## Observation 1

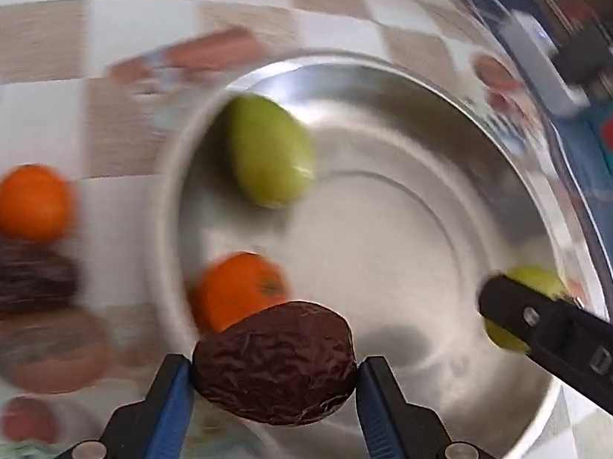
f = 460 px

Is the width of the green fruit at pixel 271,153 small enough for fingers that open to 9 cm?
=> Yep.
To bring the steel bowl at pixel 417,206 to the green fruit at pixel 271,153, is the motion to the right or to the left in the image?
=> left
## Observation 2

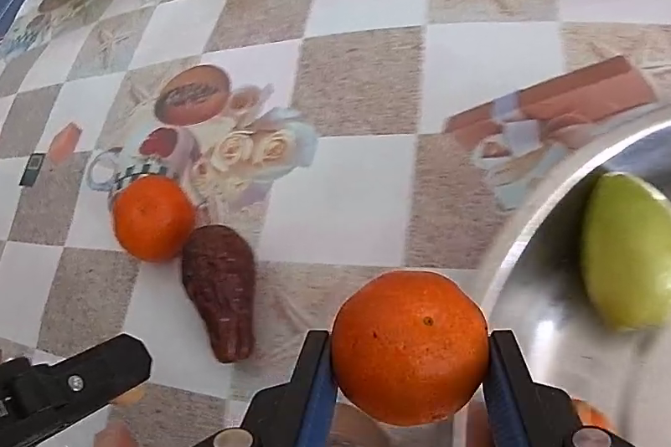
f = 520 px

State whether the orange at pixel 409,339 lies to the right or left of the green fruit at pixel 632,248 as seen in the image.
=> left
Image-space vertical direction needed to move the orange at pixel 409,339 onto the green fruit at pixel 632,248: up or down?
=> up
